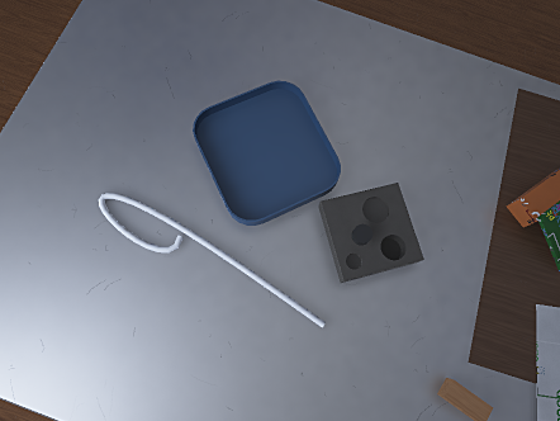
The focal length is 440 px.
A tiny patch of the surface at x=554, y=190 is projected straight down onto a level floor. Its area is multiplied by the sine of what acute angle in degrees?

Approximately 90 degrees.

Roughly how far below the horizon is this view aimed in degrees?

Approximately 75 degrees.

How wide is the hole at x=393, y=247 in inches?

Approximately 1 in.

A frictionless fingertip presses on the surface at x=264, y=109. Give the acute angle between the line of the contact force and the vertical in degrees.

Approximately 0 degrees.

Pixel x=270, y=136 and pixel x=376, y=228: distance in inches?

Approximately 7 in.

